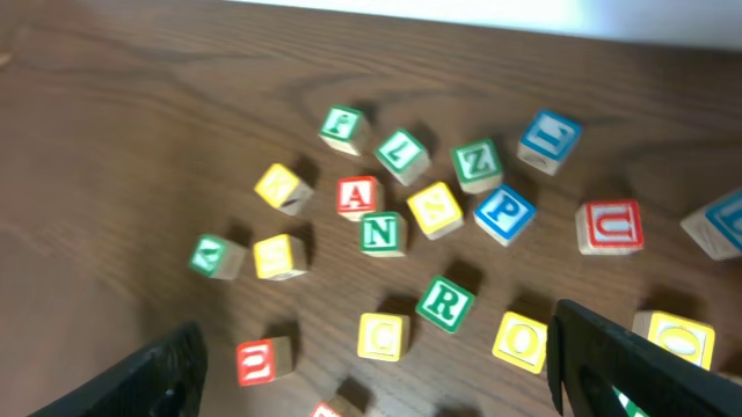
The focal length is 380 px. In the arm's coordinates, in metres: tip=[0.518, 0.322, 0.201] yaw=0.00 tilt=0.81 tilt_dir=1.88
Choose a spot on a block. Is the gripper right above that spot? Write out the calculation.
Block: at (552, 133)
Where the gripper would land: (449, 339)
Offset right in the image ≈ 0.083 m
Offset up in the image ≈ 0.136 m
Image right, in the arm's axes = (cos(yaw), sin(yaw)) = (cos(0.00), sin(0.00)) = (1.000, 0.000)
Image up, in the arm's axes = (-sin(yaw), cos(yaw)) = (0.000, 1.000)
Move = offset right × image right + offset up × image up = 0.083 × (1.000, 0.000) + 0.136 × (0.000, 1.000) = (0.083, 0.136) m
New position = tip + move = (0.518, 0.322) + (0.083, 0.136) = (0.601, 0.458) m
Length of the move = √(0.083² + 0.136²) = 0.159 m
Lined up (within 0.02 m)? 0.159 ≥ 0.02, so no
